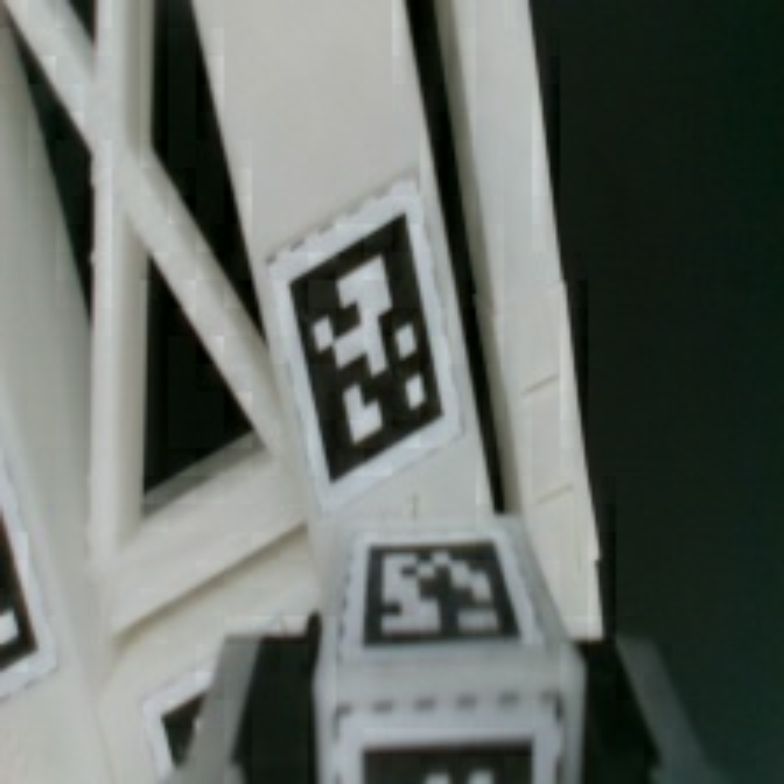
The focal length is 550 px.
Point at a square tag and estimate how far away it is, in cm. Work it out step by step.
Position in the image: (365, 348)
Opposite edges: (287, 362), (441, 331)
Apparent span = sqrt((441 - 287)^2 + (362 - 331)^2) = 157 px
Actual span ≈ 2.7 cm
Depth = focal length * actual span / apparent span = 550 * 2.7 / 157 = 9.5 cm
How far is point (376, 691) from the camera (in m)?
0.063
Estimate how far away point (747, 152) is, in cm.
18.2
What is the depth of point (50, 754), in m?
0.099
